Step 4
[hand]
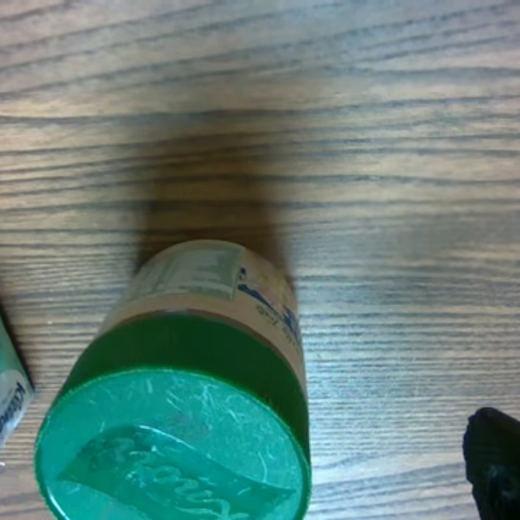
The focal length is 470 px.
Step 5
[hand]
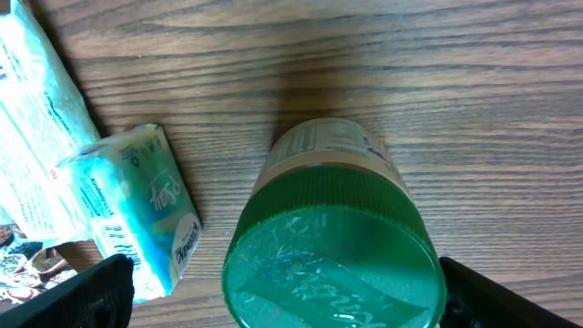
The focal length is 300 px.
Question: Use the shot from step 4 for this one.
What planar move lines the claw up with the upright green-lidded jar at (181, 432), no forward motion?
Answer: Left: 1.3 centimeters and down: 0.4 centimeters

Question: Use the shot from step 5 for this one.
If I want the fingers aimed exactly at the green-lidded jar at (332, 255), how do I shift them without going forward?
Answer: Right: 1.2 centimeters and up: 1.4 centimeters

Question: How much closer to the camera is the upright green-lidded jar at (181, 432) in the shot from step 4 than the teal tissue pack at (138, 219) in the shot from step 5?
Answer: 3.0 centimeters

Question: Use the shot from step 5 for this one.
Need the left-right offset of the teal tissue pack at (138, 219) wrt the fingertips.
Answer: Left: 6.7 centimeters

